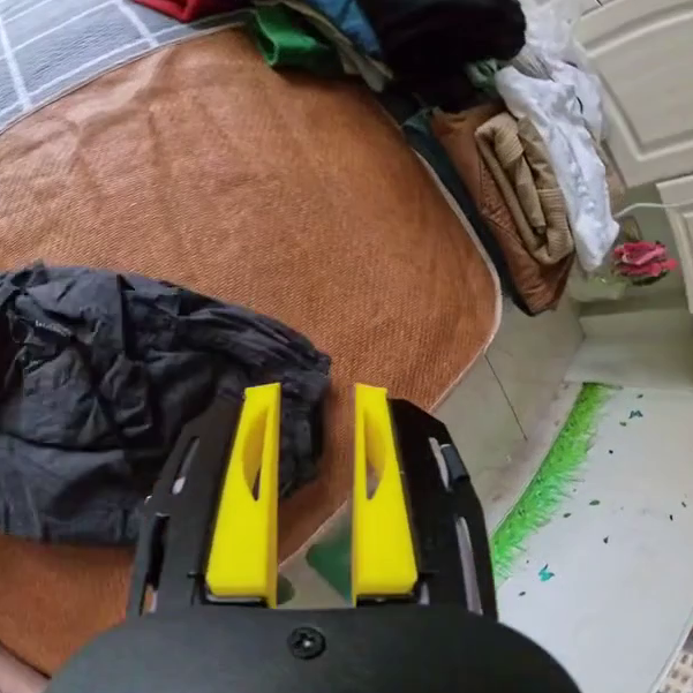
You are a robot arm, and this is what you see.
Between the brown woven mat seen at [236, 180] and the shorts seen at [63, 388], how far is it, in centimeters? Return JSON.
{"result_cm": 31.2}
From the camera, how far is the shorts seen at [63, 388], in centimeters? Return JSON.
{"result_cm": 23.8}
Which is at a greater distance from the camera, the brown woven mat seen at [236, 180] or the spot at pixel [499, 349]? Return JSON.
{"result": "spot at pixel [499, 349]"}
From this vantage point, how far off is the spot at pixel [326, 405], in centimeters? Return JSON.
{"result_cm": 39.7}
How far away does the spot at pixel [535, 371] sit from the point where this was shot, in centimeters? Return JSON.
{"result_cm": 144.4}
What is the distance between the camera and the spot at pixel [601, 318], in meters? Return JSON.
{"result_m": 1.550}
